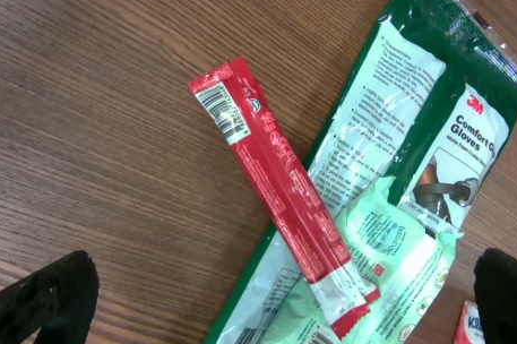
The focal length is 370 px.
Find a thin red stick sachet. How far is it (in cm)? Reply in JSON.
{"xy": [227, 91], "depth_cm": 19.0}
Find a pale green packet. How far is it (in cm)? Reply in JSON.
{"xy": [404, 259], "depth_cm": 20.3}
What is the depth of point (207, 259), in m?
0.205
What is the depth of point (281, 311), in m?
0.201
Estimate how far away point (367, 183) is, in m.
0.222
